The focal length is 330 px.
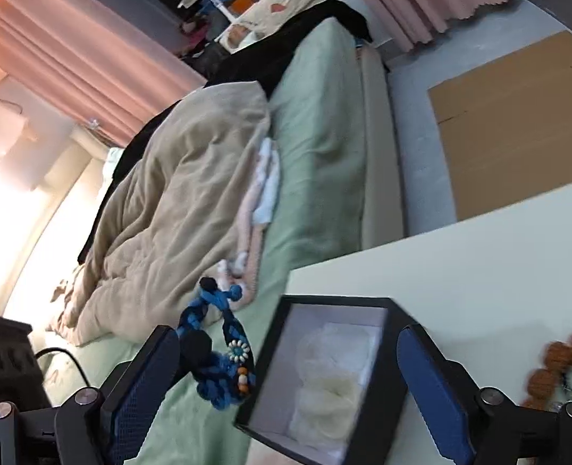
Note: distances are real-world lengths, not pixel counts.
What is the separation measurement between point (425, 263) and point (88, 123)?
2.483m

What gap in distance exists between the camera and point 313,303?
0.822 feet

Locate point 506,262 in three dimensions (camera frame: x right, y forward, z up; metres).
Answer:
(0.159, 0.197, -0.020)

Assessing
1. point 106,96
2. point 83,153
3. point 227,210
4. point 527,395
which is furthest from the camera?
point 83,153

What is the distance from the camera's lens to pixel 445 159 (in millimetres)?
882

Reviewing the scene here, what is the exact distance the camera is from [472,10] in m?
1.053

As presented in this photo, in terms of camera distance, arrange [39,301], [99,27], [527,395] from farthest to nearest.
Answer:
[39,301] > [99,27] > [527,395]

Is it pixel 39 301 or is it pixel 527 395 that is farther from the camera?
pixel 39 301

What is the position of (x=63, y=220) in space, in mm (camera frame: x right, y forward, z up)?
(-1500, 1844, 91)

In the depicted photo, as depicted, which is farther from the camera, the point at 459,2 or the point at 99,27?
the point at 99,27

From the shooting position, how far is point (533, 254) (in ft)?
0.596

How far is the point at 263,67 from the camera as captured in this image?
3.199 feet

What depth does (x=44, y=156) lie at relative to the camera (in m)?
1.868

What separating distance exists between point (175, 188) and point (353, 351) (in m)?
0.503

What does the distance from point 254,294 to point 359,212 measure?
0.934 feet

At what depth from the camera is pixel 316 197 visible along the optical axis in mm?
497

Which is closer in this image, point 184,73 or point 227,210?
point 227,210

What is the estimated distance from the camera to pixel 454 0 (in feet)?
3.401

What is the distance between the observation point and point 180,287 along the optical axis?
1.419 ft

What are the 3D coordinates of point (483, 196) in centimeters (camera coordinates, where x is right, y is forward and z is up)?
(50.2, 72.3, 9.5)

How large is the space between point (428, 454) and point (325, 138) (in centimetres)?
53.5

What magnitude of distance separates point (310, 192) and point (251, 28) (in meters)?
1.399

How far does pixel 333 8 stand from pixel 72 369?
1687 mm
